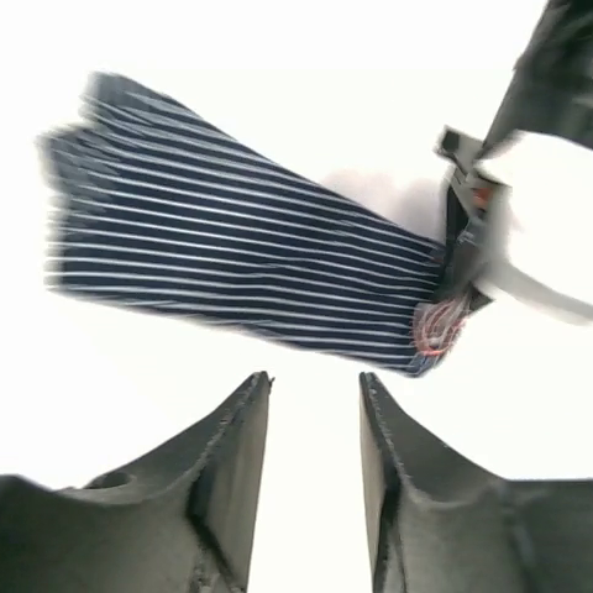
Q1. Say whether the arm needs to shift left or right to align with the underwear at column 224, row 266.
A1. left

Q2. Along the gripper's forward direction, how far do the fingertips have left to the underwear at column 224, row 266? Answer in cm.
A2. 10.8 centimetres ahead.

